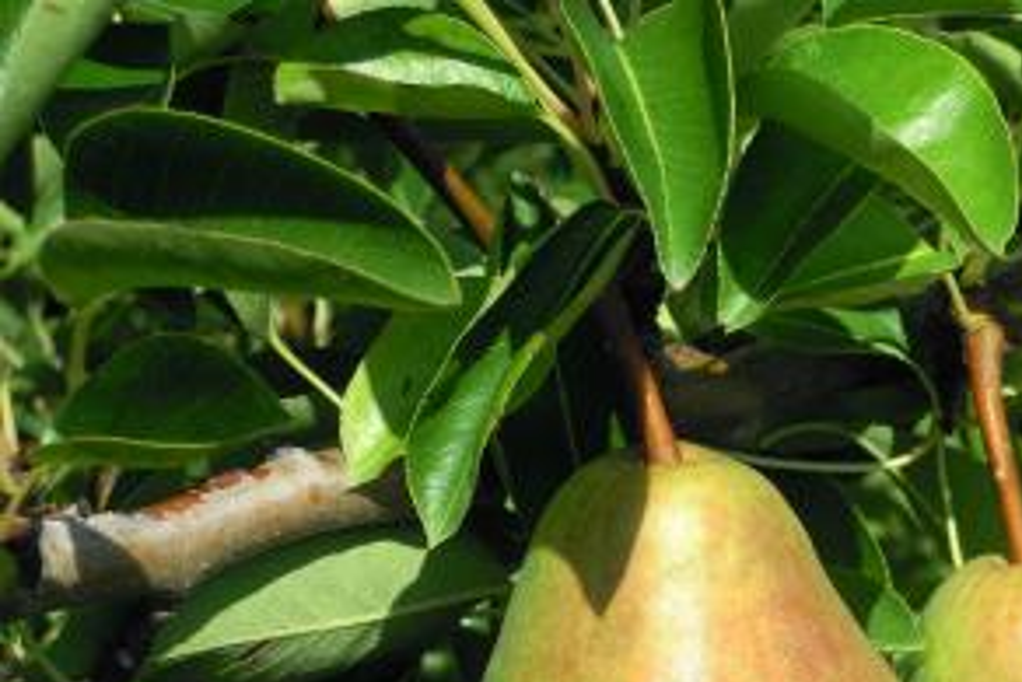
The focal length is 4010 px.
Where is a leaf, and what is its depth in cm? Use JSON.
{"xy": [229, 218], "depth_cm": 58.7}
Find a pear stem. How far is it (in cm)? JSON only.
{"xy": [995, 431], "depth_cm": 63.1}
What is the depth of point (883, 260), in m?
0.617
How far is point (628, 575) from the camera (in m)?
0.598
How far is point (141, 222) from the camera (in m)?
0.574
